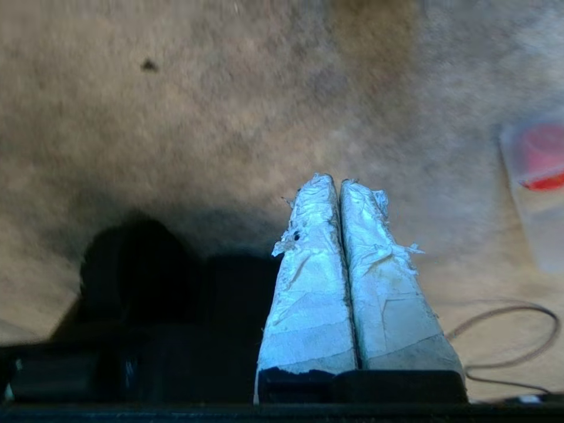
Question: what is distance of the spot at pixel [140, 177] to the camera
Answer in a sentence.
Answer: Measured from the camera, the spot at pixel [140, 177] is 44.8 cm away.

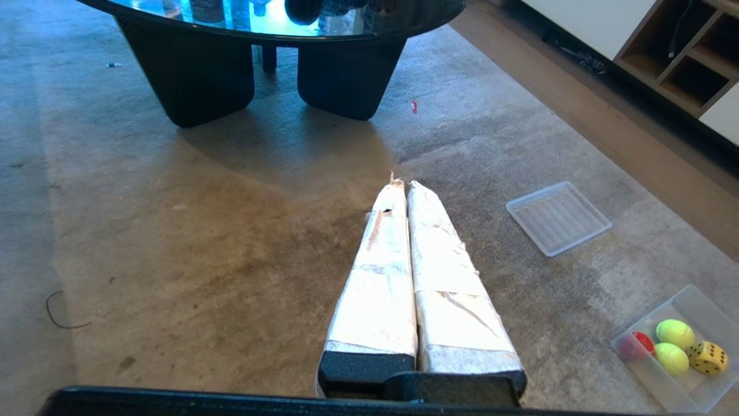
Question: what is distance of the spot at pixel [196, 54] to the camera
Answer in a sentence.
Answer: Measured from the camera, the spot at pixel [196, 54] is 85.6 cm away.

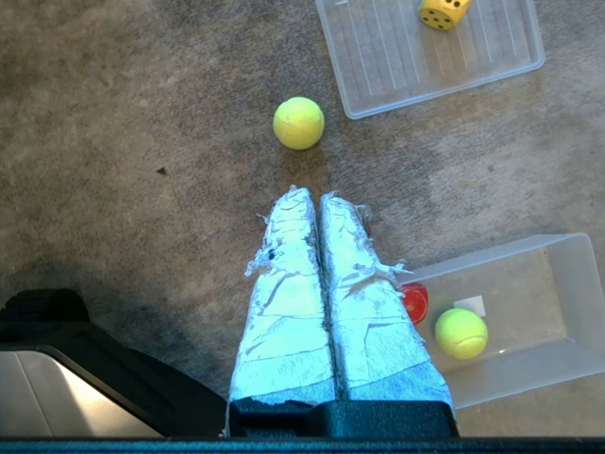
Question: what is distance of the spot at pixel [112, 146] to the camera
Answer in a sentence.
Answer: Measured from the camera, the spot at pixel [112, 146] is 56.8 cm away.

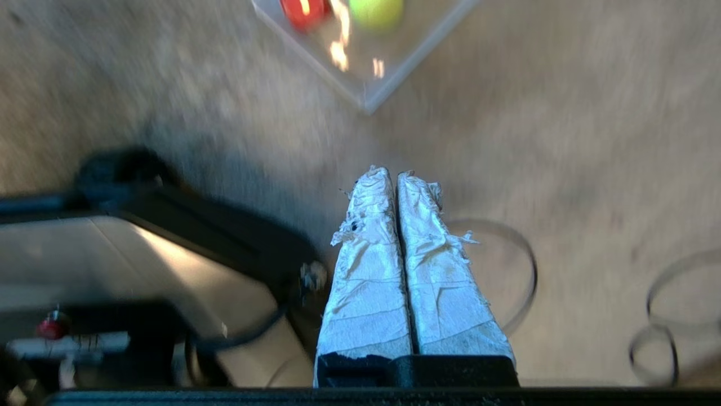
Question: what is distance of the spot at pixel [622, 208] to the camera
Answer in a sentence.
Answer: Measured from the camera, the spot at pixel [622, 208] is 61.4 cm away.

